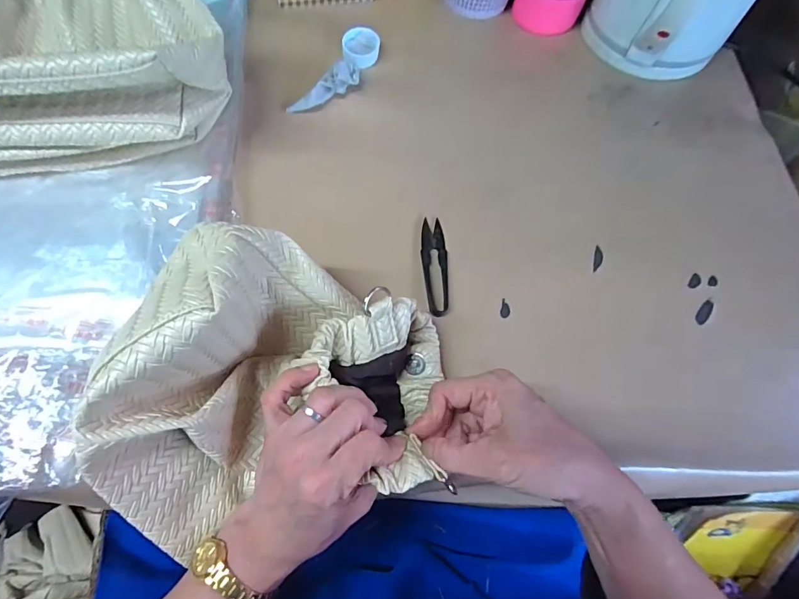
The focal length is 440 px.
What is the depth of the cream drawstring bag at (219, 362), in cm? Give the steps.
Opposite edges: (336, 280), (151, 542)
Real size ≈ 21.2 cm
Apparent size = √((336 − 151)² + (542 − 280)²) = 321 px
Depth = focal length × real size ÷ apparent size = 440 × 21.2 ÷ 321 = 29.1 cm
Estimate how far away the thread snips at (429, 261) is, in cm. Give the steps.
Opposite edges: (436, 217), (439, 317)
Real size ≈ 9.2 cm
Apparent size = √((439 − 436)² + (317 − 217)²) = 100 px
Depth = focal length × real size ÷ apparent size = 440 × 9.2 ÷ 100 = 40.5 cm
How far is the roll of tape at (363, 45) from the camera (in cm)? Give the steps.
Opposite edges: (361, 26), (361, 70)
Real size ≈ 5.0 cm
Apparent size = 70 − 26 = 44 px
Depth = focal length × real size ÷ apparent size = 440 × 5.0 ÷ 44 = 50.0 cm
